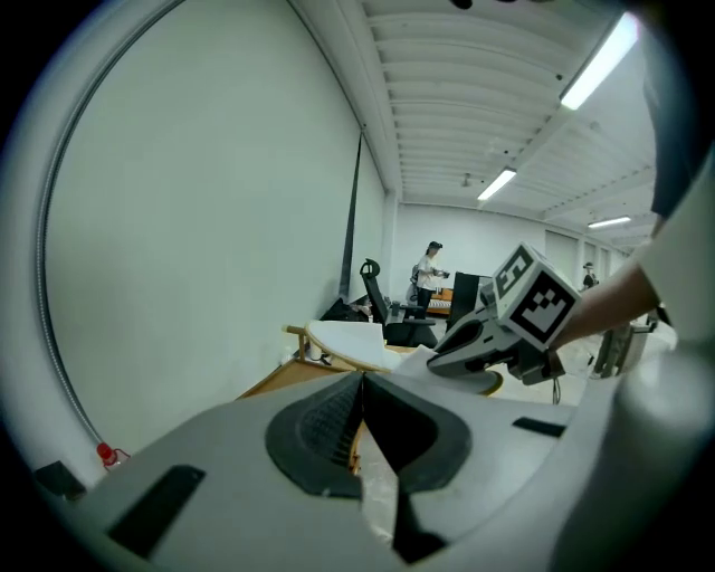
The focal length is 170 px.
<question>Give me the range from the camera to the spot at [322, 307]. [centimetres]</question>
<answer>It's roughly 130.5 cm from the lens.</answer>
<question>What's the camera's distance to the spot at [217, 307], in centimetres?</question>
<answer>About 45.8 cm from the camera.</answer>
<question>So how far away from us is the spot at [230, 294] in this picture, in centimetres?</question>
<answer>I'd say 51.1 cm.</answer>
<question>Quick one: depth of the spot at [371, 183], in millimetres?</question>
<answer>It's about 2165 mm away.</answer>
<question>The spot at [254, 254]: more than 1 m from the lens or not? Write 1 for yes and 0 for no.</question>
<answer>0</answer>
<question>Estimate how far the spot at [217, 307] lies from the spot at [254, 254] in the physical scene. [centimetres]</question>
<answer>Roughly 25.3 cm.</answer>
